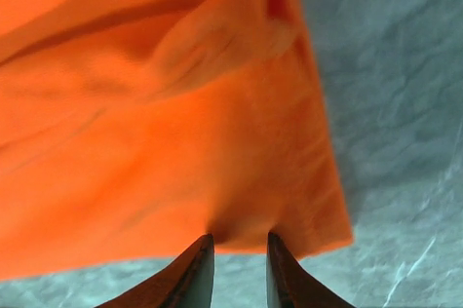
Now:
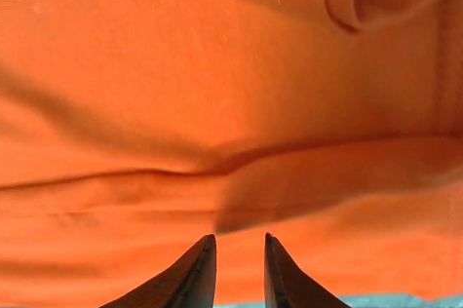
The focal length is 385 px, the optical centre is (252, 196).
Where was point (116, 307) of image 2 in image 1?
on the gripper
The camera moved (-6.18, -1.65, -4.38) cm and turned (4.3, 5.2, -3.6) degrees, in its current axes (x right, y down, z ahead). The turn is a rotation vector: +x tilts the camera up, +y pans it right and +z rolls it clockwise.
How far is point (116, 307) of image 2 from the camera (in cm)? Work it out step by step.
Same point in image 1: it moves with the camera, so can't triangulate
Depth ≈ 8.0 cm
